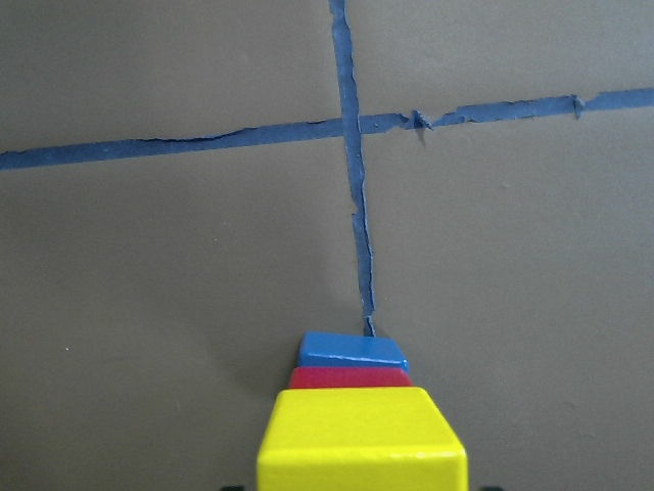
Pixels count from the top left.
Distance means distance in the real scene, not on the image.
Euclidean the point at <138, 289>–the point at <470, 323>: 18.4 cm
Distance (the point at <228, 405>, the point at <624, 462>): 22.4 cm
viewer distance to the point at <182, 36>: 26.0 cm
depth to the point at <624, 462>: 26.5 cm
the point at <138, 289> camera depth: 26.1 cm
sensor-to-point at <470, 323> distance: 26.3 cm
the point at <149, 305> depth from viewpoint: 26.1 cm
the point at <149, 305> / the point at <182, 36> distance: 14.8 cm
